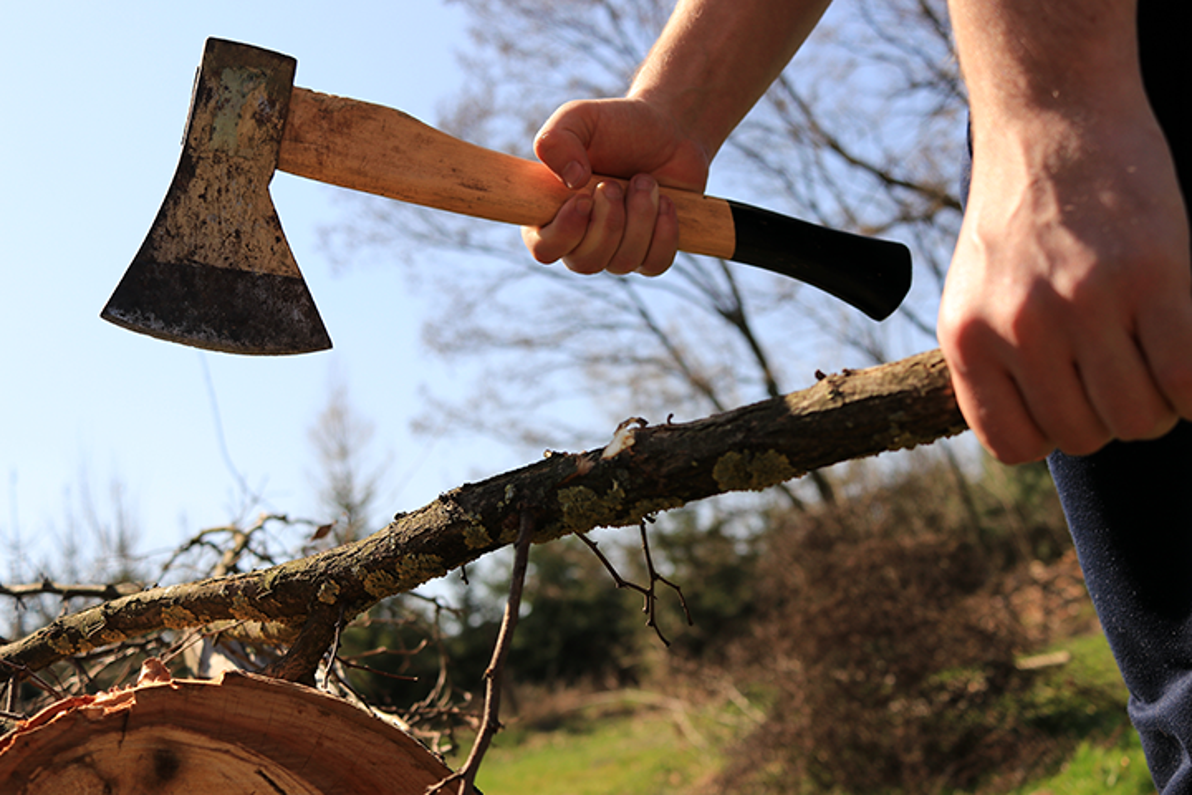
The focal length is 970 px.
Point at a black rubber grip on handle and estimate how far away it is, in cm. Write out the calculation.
Pixel: (825, 259)
Endpoints: (734, 226), (909, 289)
Size in pixels = √((909 - 734)² + (289 - 226)²) = 186 px
Real size ≈ 11.2 cm
Distance from the camera = focal length · real size / size in pixels = 970 · 11.2 / 186 = 58.4 cm
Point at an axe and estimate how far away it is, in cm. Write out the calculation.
Pixel: (393, 158)
Endpoints: (168, 197), (909, 257)
Size in pixels = √((909 - 168)² + (257 - 197)²) = 743 px
Real size ≈ 37.1 cm
Distance from the camera = focal length · real size / size in pixels = 970 · 37.1 / 743 = 48.4 cm
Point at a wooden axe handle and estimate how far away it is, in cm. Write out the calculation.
Pixel: (537, 197)
Endpoints: (288, 128), (909, 277)
Size in pixels = √((909 - 288)² + (277 - 128)²) = 639 px
Real size ≈ 34.8 cm
Distance from the camera = focal length · real size / size in pixels = 970 · 34.8 / 639 = 52.8 cm
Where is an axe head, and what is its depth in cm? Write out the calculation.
Pixel: (224, 224)
Endpoints: (214, 350), (240, 45)
Size in pixels = √((240 - 214)² + (350 - 45)²) = 306 px
Real size ≈ 14.9 cm
Distance from the camera = focal length · real size / size in pixels = 970 · 14.9 / 306 = 47.2 cm
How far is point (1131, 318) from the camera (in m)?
0.29
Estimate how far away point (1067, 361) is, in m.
0.29
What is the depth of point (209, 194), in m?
0.47
